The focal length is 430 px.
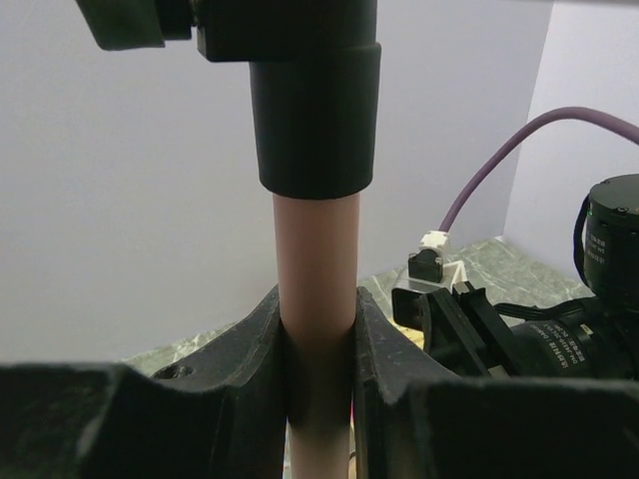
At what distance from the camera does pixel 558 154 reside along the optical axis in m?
0.803

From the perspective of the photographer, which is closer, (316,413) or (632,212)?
(316,413)

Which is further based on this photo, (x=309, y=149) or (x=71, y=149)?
(x=71, y=149)

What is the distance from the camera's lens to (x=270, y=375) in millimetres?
95

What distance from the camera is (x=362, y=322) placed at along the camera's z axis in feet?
0.346

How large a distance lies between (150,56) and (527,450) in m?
0.556

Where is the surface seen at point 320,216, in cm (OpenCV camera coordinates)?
(0.0, -0.5, 9.2)

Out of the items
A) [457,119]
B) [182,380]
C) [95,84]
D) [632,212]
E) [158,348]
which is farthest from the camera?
[457,119]

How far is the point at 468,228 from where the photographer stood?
89.5 centimetres

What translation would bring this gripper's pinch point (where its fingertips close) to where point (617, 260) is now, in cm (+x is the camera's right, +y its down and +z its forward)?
(14.5, -0.8, 5.4)

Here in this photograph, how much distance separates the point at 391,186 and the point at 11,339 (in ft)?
1.924

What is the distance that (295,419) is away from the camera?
0.394 ft

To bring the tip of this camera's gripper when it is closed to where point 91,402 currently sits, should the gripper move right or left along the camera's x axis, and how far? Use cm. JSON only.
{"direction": "left", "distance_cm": 2.1}

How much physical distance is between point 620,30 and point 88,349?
937mm

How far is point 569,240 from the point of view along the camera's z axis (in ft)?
2.704

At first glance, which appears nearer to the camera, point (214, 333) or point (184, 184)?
point (184, 184)

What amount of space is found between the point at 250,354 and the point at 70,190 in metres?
0.513

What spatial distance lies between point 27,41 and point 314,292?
495 mm

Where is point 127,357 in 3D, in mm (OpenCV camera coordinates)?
(-276, 170, 633)

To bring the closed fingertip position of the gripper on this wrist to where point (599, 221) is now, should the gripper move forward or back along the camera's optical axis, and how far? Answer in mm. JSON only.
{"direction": "forward", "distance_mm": 57}

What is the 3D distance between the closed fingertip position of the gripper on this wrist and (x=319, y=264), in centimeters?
5.3

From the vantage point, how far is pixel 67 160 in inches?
19.65

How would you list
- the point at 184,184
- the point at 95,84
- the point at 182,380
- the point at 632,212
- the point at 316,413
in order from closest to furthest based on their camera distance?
1. the point at 182,380
2. the point at 316,413
3. the point at 632,212
4. the point at 95,84
5. the point at 184,184

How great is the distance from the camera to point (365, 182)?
0.094 metres

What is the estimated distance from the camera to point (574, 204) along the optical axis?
79.8 centimetres

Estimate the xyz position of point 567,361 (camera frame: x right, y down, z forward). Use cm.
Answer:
(12.6, 6.2, 21.0)

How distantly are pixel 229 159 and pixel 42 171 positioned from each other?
0.212 meters
